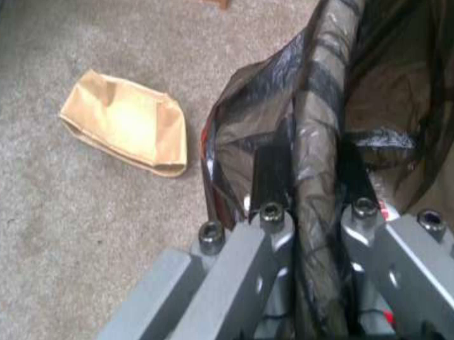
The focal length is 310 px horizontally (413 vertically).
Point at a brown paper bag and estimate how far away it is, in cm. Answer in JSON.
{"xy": [125, 122], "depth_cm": 48.5}
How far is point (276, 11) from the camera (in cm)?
69.4
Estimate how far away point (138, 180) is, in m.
0.48
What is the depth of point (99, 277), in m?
0.42
